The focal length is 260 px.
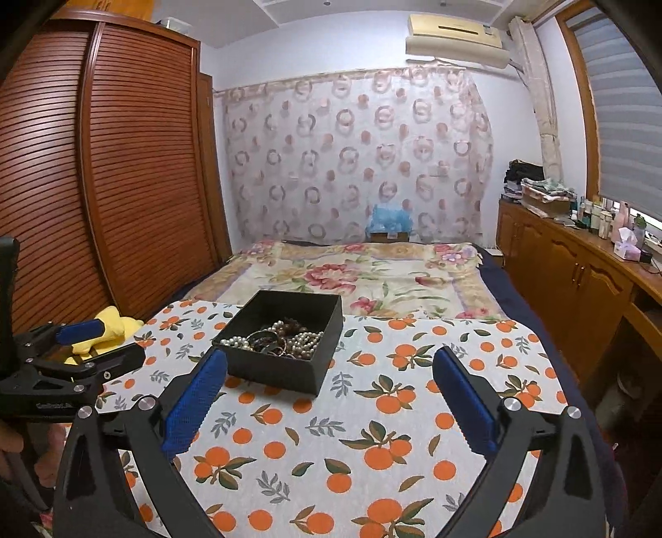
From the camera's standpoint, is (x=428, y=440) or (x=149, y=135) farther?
(x=149, y=135)

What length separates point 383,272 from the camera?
1.193m

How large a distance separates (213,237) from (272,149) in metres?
1.082

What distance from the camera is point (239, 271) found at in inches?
48.37

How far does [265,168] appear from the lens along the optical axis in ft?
6.739

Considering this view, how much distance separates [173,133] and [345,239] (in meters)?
1.625

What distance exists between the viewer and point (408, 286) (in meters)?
1.045

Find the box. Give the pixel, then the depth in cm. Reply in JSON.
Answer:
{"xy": [273, 372], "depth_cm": 26.3}

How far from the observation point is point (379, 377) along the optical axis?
11.01 inches

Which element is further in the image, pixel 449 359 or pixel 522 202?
pixel 522 202

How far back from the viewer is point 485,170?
168.4 cm

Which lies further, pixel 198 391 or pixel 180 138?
pixel 180 138

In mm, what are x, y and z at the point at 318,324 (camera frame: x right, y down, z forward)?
(-16, 65, 363)

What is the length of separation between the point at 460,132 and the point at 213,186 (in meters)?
2.152

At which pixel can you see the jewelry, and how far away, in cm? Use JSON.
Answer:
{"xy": [277, 337], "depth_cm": 32.2}

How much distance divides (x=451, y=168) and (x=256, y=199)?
1721mm

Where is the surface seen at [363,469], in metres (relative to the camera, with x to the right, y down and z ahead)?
(0.030, 0.169, 0.179)

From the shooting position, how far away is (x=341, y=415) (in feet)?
0.780

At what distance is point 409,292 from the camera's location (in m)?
0.995
